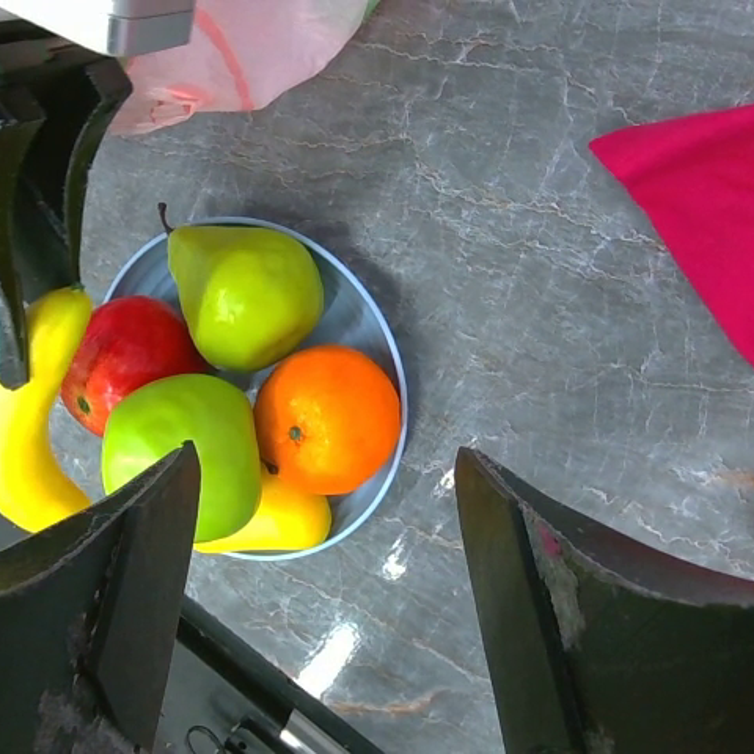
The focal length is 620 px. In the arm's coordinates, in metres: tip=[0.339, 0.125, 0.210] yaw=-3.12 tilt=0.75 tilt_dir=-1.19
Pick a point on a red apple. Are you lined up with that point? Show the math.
Red apple: at (137, 344)
Spot straight below the gripper: (442, 356)
Offset right in the picture ≈ -0.146 m
Offset up in the picture ≈ 0.009 m
Picture right, in the arm's axes = (cos(yaw), sin(yaw)) = (cos(-3.12), sin(-3.12)) = (-1.000, -0.022)
Picture up, in the arm's axes = (-sin(yaw), cos(yaw)) = (0.022, -1.000)
Move = offset right × picture right + offset up × picture up = -0.146 × (-1.000, -0.022) + 0.009 × (0.022, -1.000) = (0.146, -0.006) m
New position = tip + move = (0.339, 0.125) + (0.146, -0.006) = (0.485, 0.119) m
Distance to move = √(0.146² + (-0.006)²) = 0.146 m
Lined up (within 0.02 m)? 0.146 ≥ 0.02, so no
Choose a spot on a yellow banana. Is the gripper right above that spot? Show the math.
Yellow banana: at (14, 467)
Spot straight below the gripper: (442, 356)
Offset right in the picture ≈ -0.177 m
Offset up in the picture ≈ -0.042 m
Picture right, in the arm's axes = (cos(yaw), sin(yaw)) = (cos(-3.12), sin(-3.12)) = (-1.000, -0.022)
Picture up, in the arm's axes = (-sin(yaw), cos(yaw)) = (0.022, -1.000)
Move = offset right × picture right + offset up × picture up = -0.177 × (-1.000, -0.022) + (-0.042) × (0.022, -1.000) = (0.176, 0.046) m
New position = tip + move = (0.339, 0.125) + (0.176, 0.046) = (0.515, 0.171) m
Distance to move = √(0.176² + 0.046²) = 0.182 m
Lined up (within 0.02 m)? 0.182 ≥ 0.02, so no
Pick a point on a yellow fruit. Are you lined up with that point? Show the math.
Yellow fruit: at (291, 519)
Spot straight below the gripper: (442, 356)
Offset right in the picture ≈ -0.071 m
Offset up in the picture ≈ -0.084 m
Picture right, in the arm's axes = (cos(yaw), sin(yaw)) = (cos(-3.12), sin(-3.12)) = (-1.000, -0.022)
Picture up, in the arm's axes = (-sin(yaw), cos(yaw)) = (0.022, -1.000)
Move = offset right × picture right + offset up × picture up = -0.071 × (-1.000, -0.022) + (-0.084) × (0.022, -1.000) = (0.069, 0.086) m
New position = tip + move = (0.339, 0.125) + (0.069, 0.086) = (0.408, 0.211) m
Distance to move = √(0.069² + 0.086²) = 0.110 m
Lined up (within 0.02 m)? 0.110 ≥ 0.02, so no
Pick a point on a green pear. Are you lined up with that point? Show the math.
Green pear: at (248, 281)
Spot straight below the gripper: (442, 356)
Offset right in the picture ≈ -0.081 m
Offset up in the picture ≈ 0.041 m
Picture right, in the arm's axes = (cos(yaw), sin(yaw)) = (cos(-3.12), sin(-3.12)) = (-1.000, -0.022)
Picture up, in the arm's axes = (-sin(yaw), cos(yaw)) = (0.022, -1.000)
Move = offset right × picture right + offset up × picture up = -0.081 × (-1.000, -0.022) + 0.041 × (0.022, -1.000) = (0.082, -0.039) m
New position = tip + move = (0.339, 0.125) + (0.082, -0.039) = (0.421, 0.086) m
Distance to move = √(0.082² + (-0.039)²) = 0.091 m
Lined up (within 0.02 m)? 0.091 ≥ 0.02, so no
